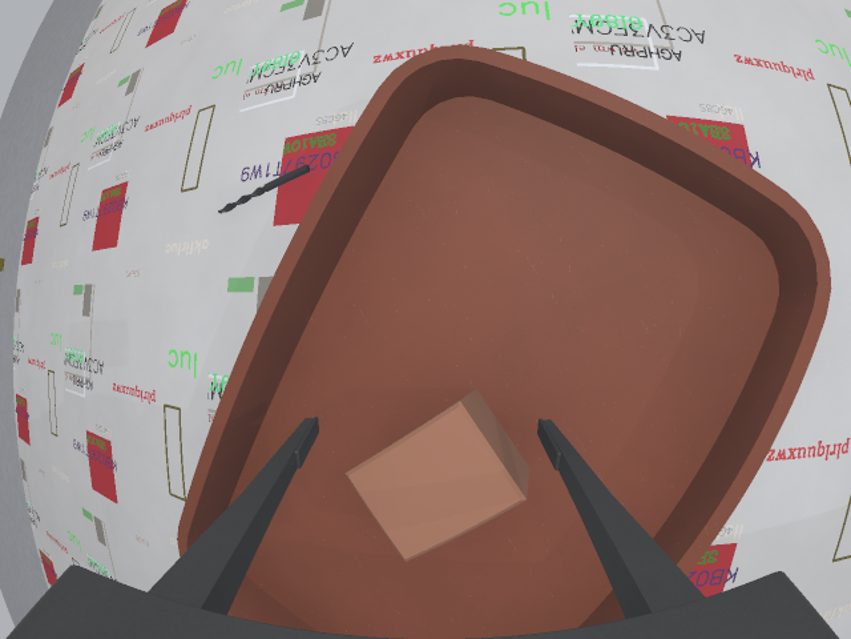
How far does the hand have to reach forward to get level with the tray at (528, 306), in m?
about 0.023 meters

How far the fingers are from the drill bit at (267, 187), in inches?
about 5.5 inches

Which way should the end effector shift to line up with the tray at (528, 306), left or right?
right

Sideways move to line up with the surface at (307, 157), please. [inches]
left: 2.4 inches

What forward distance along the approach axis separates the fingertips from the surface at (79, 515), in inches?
about 2.6 inches

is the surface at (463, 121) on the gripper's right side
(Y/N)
Y

